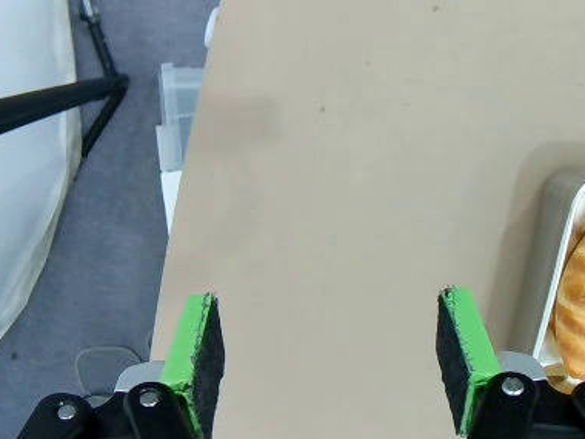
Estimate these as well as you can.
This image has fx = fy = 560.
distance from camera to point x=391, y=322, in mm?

about 389 millimetres

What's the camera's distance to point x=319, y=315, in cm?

about 38.4 centimetres

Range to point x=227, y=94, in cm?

about 34.3 centimetres

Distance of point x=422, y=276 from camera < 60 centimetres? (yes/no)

yes

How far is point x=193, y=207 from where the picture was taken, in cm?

about 36.2 centimetres

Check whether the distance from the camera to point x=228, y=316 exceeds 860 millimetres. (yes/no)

no

